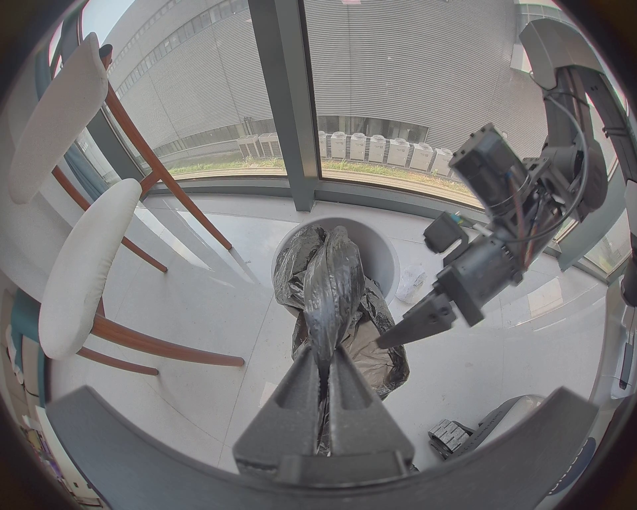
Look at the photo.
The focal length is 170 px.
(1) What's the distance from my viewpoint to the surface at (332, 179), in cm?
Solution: 71.3 cm
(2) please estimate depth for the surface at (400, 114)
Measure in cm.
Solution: 43.5 cm
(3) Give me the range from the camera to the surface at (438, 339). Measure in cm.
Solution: 41.1 cm
